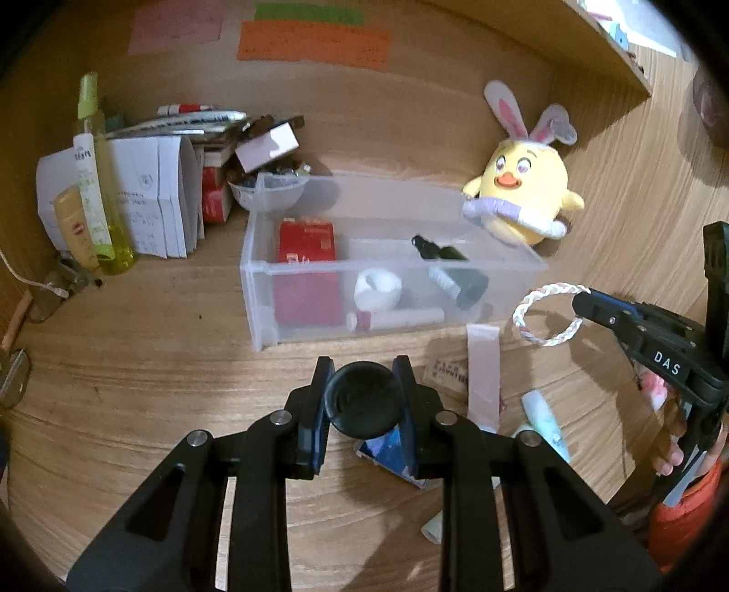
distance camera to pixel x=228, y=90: 27.0 cm
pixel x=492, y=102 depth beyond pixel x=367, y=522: 22.5 cm
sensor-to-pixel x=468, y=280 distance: 20.5 cm
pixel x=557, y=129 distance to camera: 32.0 cm
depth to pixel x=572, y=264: 37.5 cm
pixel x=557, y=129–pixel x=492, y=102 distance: 11.8 cm
